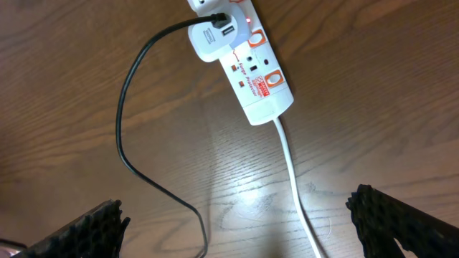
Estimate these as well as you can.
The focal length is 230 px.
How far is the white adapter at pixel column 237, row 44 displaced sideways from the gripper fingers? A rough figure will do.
10mm right
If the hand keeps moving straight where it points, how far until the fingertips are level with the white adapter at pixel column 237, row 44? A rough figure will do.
207mm
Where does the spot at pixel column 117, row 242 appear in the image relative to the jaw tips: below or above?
below
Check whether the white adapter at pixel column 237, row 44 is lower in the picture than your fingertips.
no
